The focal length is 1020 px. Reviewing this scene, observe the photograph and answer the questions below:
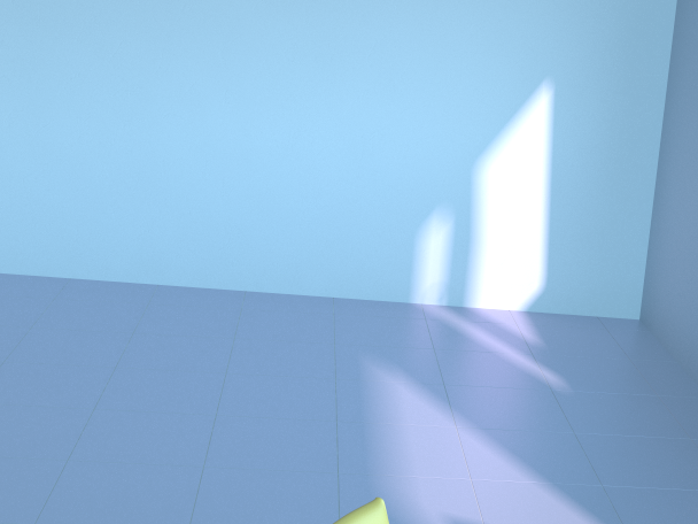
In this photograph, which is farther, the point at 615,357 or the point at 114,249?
the point at 114,249

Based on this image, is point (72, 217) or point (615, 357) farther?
point (72, 217)

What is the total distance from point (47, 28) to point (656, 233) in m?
2.68

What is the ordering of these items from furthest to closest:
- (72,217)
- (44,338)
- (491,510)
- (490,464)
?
(72,217), (44,338), (490,464), (491,510)

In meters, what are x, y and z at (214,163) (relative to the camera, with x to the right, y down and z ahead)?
(-0.57, -0.42, 4.35)

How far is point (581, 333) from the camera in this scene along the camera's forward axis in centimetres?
425

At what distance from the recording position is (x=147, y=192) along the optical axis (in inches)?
173

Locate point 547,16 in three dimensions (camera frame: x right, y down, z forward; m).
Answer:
(0.82, -1.02, 4.28)

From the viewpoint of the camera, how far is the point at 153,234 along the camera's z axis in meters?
4.45

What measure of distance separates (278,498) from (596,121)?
2366 mm

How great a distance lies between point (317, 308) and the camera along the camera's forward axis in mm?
4341

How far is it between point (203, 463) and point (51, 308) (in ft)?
4.85

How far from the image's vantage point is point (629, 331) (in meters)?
4.32

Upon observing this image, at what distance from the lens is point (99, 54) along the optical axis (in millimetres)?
4247

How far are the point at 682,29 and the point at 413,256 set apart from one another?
144 cm

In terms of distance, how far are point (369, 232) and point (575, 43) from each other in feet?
3.85

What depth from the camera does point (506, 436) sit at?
3246 mm

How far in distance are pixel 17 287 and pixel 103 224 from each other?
451 millimetres

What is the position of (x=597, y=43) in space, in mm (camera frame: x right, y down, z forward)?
(1041, -915, 4305)

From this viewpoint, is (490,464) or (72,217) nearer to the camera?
(490,464)

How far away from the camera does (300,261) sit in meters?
4.46

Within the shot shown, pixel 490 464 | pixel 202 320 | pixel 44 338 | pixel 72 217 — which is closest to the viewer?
pixel 490 464

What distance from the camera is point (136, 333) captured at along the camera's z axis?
3.91 m
